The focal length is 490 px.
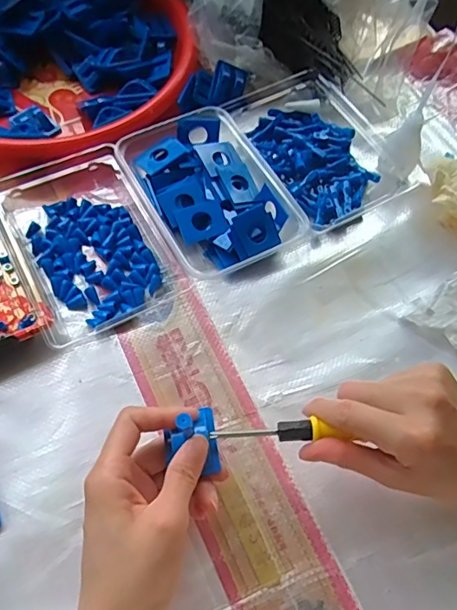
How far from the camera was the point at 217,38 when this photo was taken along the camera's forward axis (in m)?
0.523

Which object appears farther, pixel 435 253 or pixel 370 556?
pixel 435 253

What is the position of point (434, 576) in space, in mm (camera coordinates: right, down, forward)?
(140, 185, 330)

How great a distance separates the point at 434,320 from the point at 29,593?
0.355 metres

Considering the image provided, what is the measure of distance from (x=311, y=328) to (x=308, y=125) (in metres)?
0.218

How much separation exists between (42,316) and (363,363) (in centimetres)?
25.4

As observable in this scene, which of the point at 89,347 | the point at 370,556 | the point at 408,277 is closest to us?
the point at 370,556

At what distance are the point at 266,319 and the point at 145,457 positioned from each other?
15.4 centimetres

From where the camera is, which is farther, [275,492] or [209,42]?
[209,42]

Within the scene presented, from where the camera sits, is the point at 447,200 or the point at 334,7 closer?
the point at 447,200

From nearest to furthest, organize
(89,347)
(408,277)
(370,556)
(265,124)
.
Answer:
(370,556) < (89,347) < (408,277) < (265,124)

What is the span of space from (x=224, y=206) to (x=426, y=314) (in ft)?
0.638

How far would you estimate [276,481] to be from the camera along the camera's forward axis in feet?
1.148

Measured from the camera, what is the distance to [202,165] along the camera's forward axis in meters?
0.450

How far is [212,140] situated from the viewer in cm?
48.2

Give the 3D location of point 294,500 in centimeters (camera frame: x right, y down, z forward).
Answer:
(4.6, 13.8, 34.4)

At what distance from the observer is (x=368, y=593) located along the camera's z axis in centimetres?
31.9

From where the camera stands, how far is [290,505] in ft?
1.124

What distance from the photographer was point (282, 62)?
535 mm

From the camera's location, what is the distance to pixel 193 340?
40.0 cm

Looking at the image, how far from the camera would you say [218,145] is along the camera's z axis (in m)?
0.481

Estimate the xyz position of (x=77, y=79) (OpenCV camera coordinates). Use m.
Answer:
(-0.159, -0.238, 0.531)

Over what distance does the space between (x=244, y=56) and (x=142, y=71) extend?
0.348 ft
